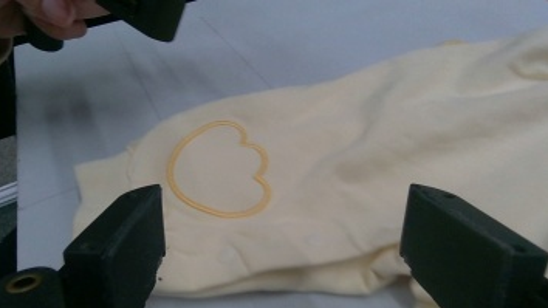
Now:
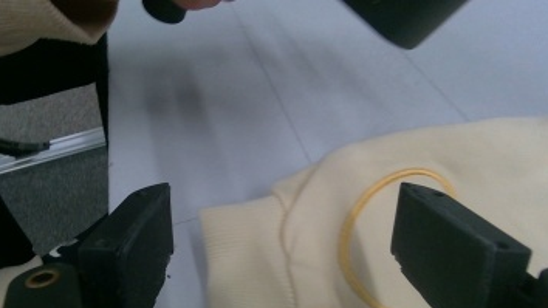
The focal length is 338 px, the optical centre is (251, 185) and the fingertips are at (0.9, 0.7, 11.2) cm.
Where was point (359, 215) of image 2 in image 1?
[179, 154]
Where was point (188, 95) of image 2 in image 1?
[79, 106]
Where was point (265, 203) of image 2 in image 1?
[120, 156]
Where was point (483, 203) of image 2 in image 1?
[263, 136]
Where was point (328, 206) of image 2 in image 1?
[158, 150]
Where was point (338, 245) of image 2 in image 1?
[164, 173]
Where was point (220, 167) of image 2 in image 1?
[103, 150]
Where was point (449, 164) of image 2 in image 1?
[242, 117]
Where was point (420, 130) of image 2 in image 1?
[223, 98]
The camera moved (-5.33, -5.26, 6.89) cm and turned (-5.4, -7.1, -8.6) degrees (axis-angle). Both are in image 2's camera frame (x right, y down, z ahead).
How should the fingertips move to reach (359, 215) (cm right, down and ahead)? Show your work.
Same point in image 1: (179, 154)
Lens distortion: small
Without the rotation = (179, 154) rotated by (5.4, 7.1, 8.6) degrees = (229, 115)
Shift in x = 229 − 359 = -130 px
Pixels from centre = 229 − 251 = -22 px
Depth = (focal length × move right − pixels from centre × move ahead) / shift = (338 × (-5.33) − (-22) × 6.89) / (-130) = (-1801.54 − (-151.58)) / (-130) = -1649.96 / (-130) = 12.7 cm
Right of the camera = (x − centre x) × depth / focal length = (359 − 251) × 12.7 / 338 = 4.1 cm
Down from the camera = (y − centre y) × depth / focal length = (215 − 185) × 12.7 / 338 = 1.1 cm
Offset = (right, down, depth) − fingertips = (4.1, 1.1, 12.7) − (0.9, 0.7, 11.2) = (3.2, 0.4, 1.5) cm
Would the fingertips close on that exact spot? maybe
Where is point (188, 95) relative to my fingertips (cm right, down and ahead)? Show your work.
Same point in image 1: (79, 106)
Lens distortion: small
Without the rotation = (79, 106) rotated by (5.4, 7.1, 8.6) degrees = (140, 55)
Shift in x = 140 − 188 = -48 px
Pixels from centre = 140 − 251 = -111 px
Depth = (focal length × move right − pixels from centre × move ahead) / shift = (338 × (-5.33) − (-111) × 6.89) / (-48) = (-1801.54 − (-764.79)) / (-48) = -1036.75 / (-48) = 21.6 cm
Right of the camera = (x − centre x) × depth / focal length = (188 − 251) × 21.6 / 338 = -4.0 cm
Down from the camera = (y − centre y) × depth / focal length = (95 − 185) × 21.6 / 338 = -5.8 cm
Offset = (right, down, depth) − fingertips = (-4.0, -5.8, 21.6) − (0.9, 0.7, 11.2) = (-4.9, -6.5, 10.4) cm
Would the fingertips close on that exact spot? no
